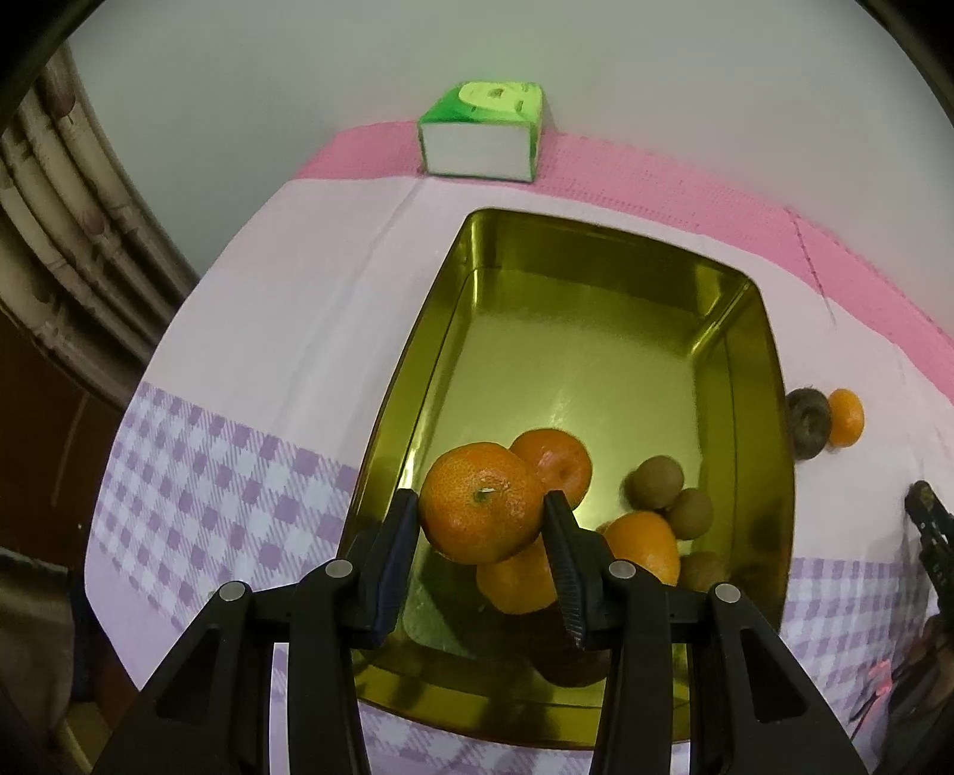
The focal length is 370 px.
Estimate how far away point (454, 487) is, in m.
0.102
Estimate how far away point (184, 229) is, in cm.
58.7
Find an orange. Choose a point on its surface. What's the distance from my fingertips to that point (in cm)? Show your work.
Where the fingertips would meet: pixel (476, 498), depth ≈ 13.1 cm
Orange: pixel (482, 499), depth ≈ 10.0 cm
Ahead = object depth - fingertip depth = 10.0 - 13.1 = -3.1 cm
Right of the fingertips ≈ 0.1 cm
Down from the fingertips ≈ -0.8 cm
Total distance = √(ahead² + right² + down²) = √((-3.1)² + 0.1² + (-0.8)²) = 3.2 cm
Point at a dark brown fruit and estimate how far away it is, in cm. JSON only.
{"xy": [690, 512], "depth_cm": 13.7}
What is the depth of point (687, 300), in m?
0.197
